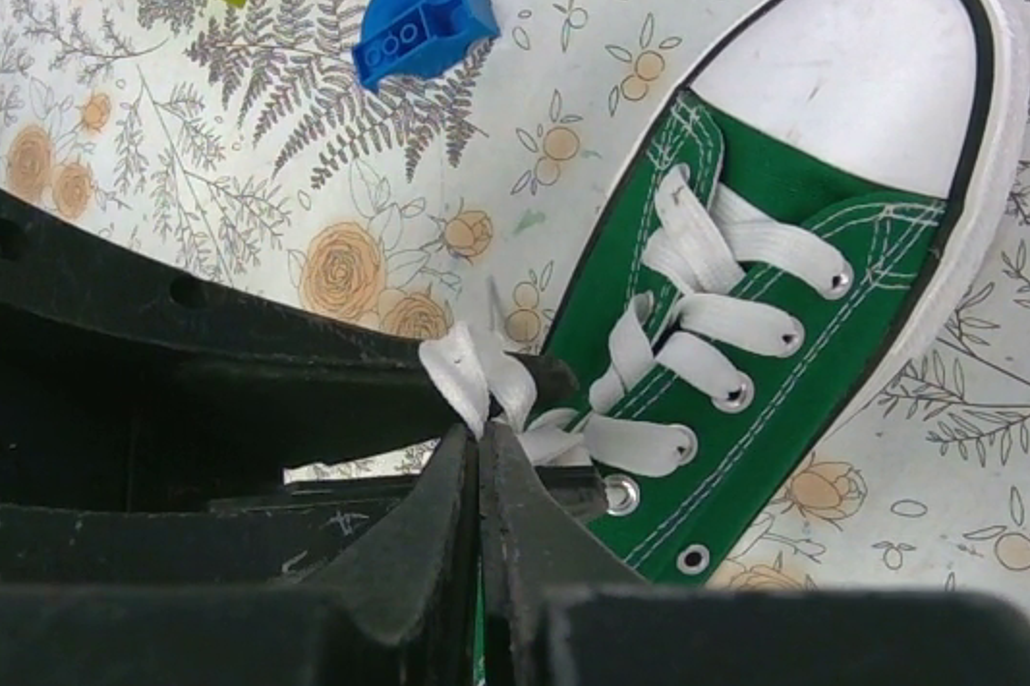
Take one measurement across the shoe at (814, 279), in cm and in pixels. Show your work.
Actual size ~ 8.8 cm
Edge pixels: (637, 149), (915, 353)
Size in pixels = sqrt((915 - 637)**2 + (353 - 149)**2) = 345 px
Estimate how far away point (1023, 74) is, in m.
0.204
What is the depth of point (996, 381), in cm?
21.2
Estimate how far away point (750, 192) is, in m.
0.202
